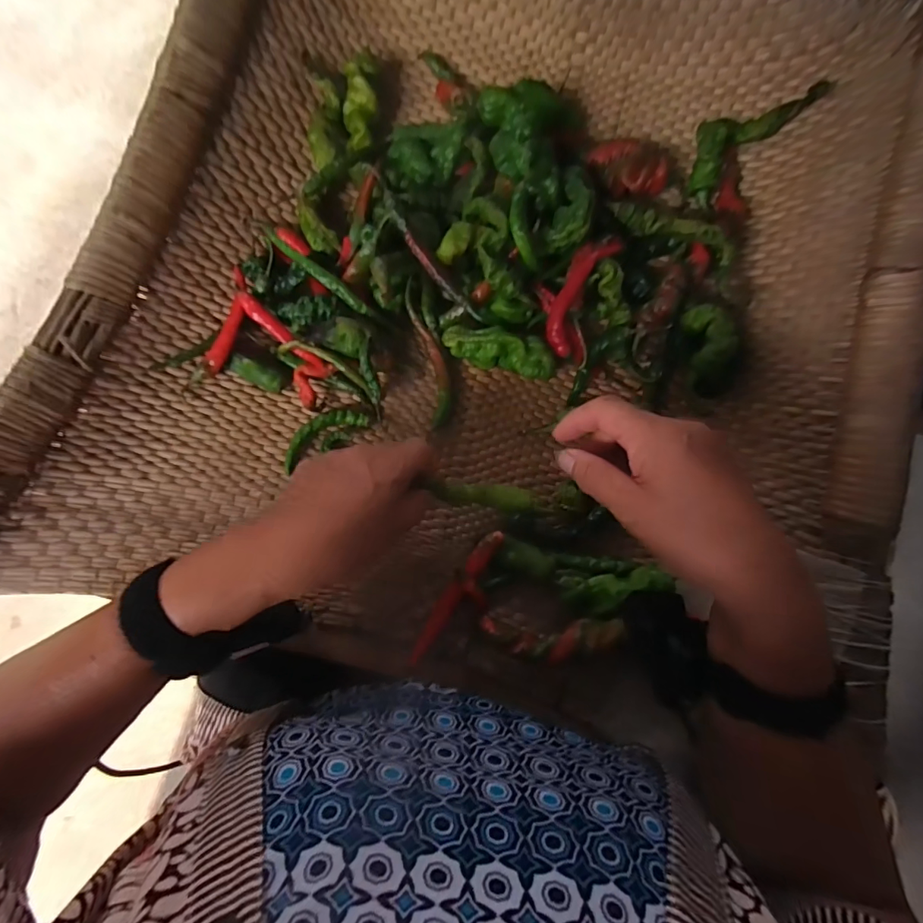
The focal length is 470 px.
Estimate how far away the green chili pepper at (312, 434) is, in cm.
39.4
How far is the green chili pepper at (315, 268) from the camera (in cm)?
38.8
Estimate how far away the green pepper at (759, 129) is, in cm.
40.7
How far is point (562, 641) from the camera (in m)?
0.322
